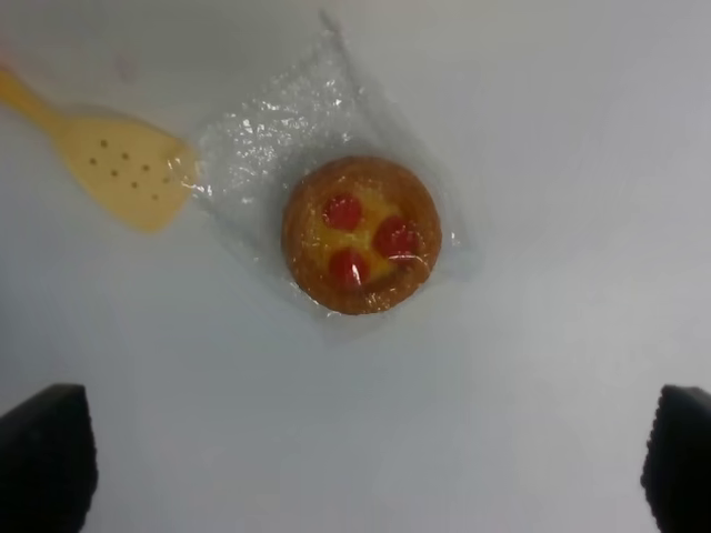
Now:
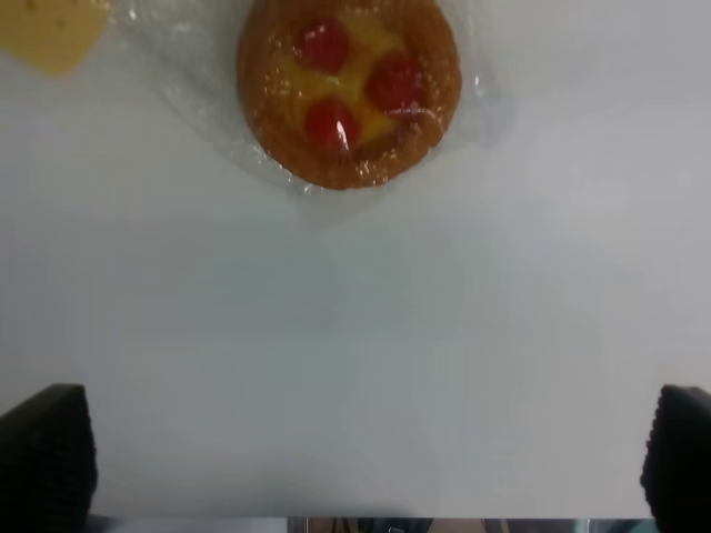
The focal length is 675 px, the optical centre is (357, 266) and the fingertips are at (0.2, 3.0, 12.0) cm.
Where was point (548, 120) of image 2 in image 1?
[508, 263]
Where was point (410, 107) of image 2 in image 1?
[404, 254]
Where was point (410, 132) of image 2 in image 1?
[405, 272]
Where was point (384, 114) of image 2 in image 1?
[386, 259]
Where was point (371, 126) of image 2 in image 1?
[377, 268]
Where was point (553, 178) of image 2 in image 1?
[516, 305]
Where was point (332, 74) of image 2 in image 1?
[349, 232]
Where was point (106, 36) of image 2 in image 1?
[187, 206]
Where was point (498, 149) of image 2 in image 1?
[472, 284]
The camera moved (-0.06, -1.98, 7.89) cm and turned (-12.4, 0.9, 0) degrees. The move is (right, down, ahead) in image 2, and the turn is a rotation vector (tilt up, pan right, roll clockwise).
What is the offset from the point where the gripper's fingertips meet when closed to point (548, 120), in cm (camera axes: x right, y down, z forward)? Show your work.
Same point in image 1: (508, 263)
Lens distortion: small
With the camera's turn undone = (508, 263) rotated by (12.4, -0.9, 0) degrees = (500, 115)
Shift in x = 500 - 548 = -48 px
Pixels from centre = 500 - 357 = 143 px
Depth = (focal length * move right - pixels from centre * move ahead) / shift = (675 * (-0.06) - 143 * 7.89) / (-48) = (-40.5 - 1128.27) / (-48) = -1168.77 / (-48) = 24.3 cm
Right of the camera = (x - centre x) * depth / focal length = (548 - 357) * 24.3 / 675 = 6.9 cm
Down from the camera = (y - centre y) * depth / focal length = (120 - 266) * 24.3 / 675 = -5.3 cm
From the fingertips = (right, down, depth) - fingertips = (6.9, -5.3, 24.3) - (0.2, 3.0, 12.0) = (6.7, -8.3, 12.3) cm
Would the fingertips close on that exact spot? no
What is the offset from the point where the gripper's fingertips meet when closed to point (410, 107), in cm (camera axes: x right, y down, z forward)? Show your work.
Same point in image 1: (404, 254)
Lens distortion: small
With the camera's turn undone = (404, 254) rotated by (12.4, -0.9, 0) degrees = (394, 105)
Shift in x = 394 - 410 = -16 px
Pixels from centre = 394 - 357 = 37 px
Depth = (focal length * move right - pixels from centre * move ahead) / shift = (675 * (-0.06) - 37 * 7.89) / (-16) = (-40.5 - 291.93) / (-16) = -332.43 / (-16) = 20.8 cm
Right of the camera = (x - centre x) * depth / focal length = (410 - 357) * 20.8 / 675 = 1.6 cm
Down from the camera = (y - centre y) * depth / focal length = (107 - 266) * 20.8 / 675 = -4.9 cm
From the fingertips = (right, down, depth) - fingertips = (1.6, -4.9, 20.8) - (0.2, 3.0, 12.0) = (1.4, -7.9, 8.8) cm
Would the fingertips close on that exact spot? no
